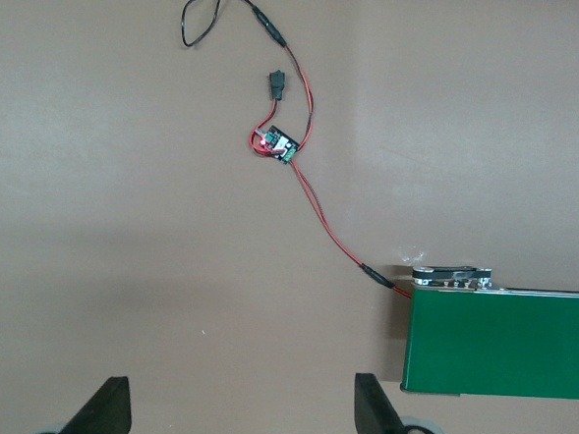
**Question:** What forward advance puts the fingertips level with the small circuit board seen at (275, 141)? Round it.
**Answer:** Roughly 40 centimetres ahead of the tips.

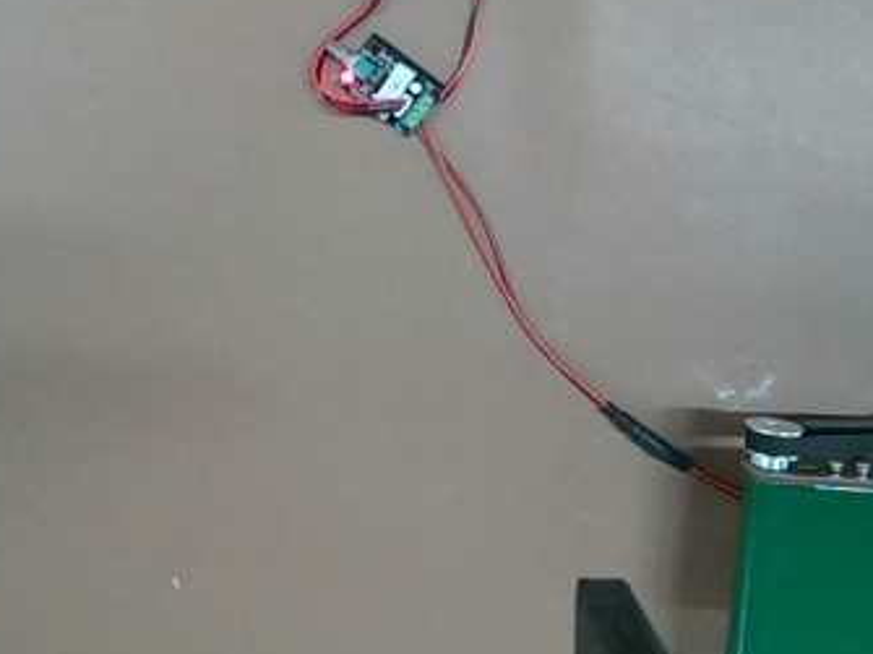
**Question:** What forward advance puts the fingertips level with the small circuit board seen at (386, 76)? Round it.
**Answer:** Roughly 39 centimetres ahead of the tips.

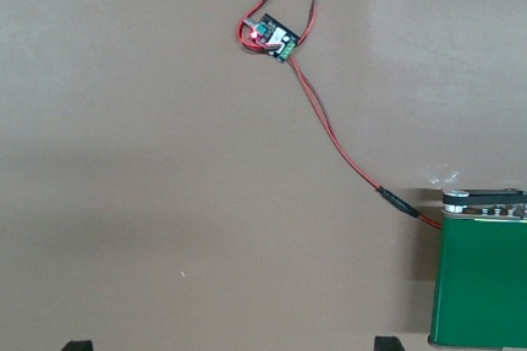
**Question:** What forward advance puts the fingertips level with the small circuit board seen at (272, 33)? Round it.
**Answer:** Roughly 39 centimetres ahead of the tips.

